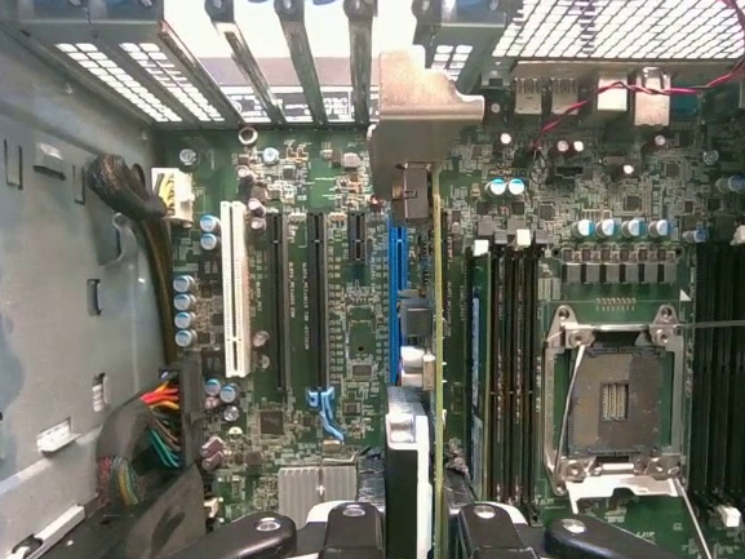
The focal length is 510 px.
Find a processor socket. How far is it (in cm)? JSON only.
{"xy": [612, 402], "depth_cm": 27.2}
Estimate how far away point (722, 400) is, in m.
0.273
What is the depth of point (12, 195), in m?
0.155
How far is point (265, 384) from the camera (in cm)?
26.5
